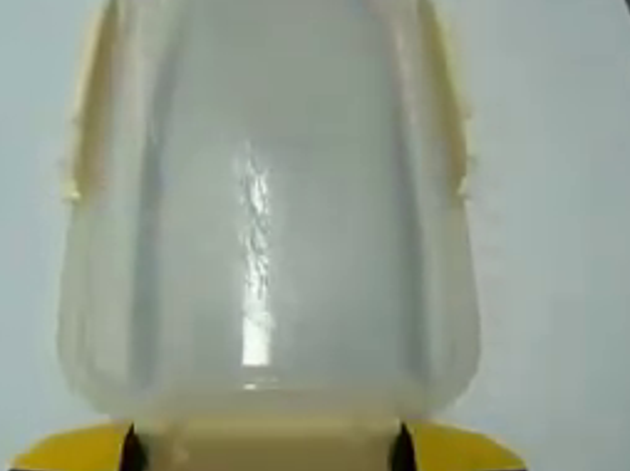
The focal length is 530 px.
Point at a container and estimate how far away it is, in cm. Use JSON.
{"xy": [271, 298], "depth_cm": 18.7}
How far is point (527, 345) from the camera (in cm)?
18.7
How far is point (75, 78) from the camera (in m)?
0.239
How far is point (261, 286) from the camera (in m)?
0.189
